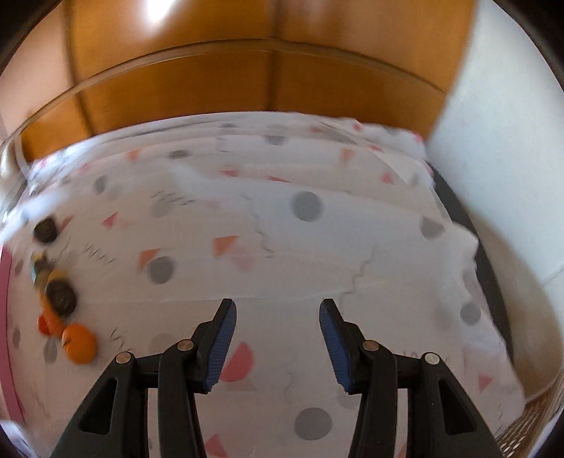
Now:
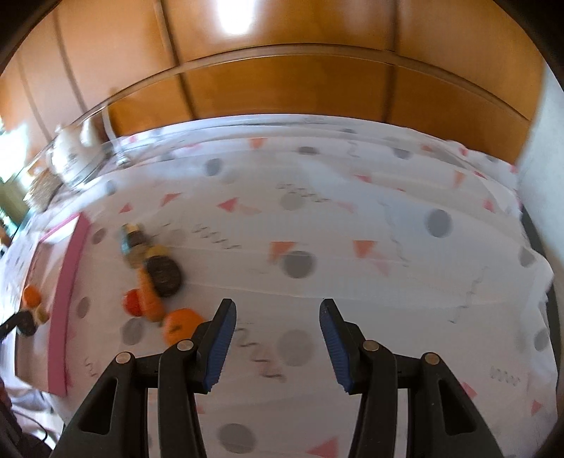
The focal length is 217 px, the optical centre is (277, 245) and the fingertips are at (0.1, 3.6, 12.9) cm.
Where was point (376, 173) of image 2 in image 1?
[247, 165]
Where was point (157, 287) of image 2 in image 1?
[57, 309]
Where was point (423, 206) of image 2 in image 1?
[289, 192]
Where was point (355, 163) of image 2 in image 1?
[225, 158]
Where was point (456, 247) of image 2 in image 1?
[332, 229]
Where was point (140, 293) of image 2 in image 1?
[45, 316]
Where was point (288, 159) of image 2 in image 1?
[159, 166]
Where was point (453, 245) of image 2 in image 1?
[328, 227]
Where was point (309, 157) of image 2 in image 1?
[178, 161]
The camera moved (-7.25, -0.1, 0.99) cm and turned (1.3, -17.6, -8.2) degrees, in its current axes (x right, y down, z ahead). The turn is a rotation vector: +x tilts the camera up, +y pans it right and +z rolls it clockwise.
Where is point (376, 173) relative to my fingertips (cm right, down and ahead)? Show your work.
Match in image 1: (247, 165)
Lens distortion: too large to triangulate
Estimated depth ≈ 25.1 cm
Right of the camera ≈ 13.0 cm
Down from the camera ≈ -9.4 cm
From the fingertips = (right, down, depth) - fingertips = (13.0, -9.4, 25.1) - (0.1, 3.6, 12.9) = (12.9, -13.0, 12.2) cm
Would closing now pinch that exact spot? no
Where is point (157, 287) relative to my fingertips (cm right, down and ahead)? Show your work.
Match in image 1: (57, 309)
Lens distortion: too large to triangulate
Estimated depth ≈ 17.9 cm
Right of the camera ≈ -11.3 cm
Down from the camera ≈ 3.9 cm
From the fingertips = (right, down, depth) - fingertips = (-11.3, 3.9, 17.9) - (0.1, 3.6, 12.9) = (-11.4, 0.3, 5.0) cm
Would closing now pinch that exact spot? no
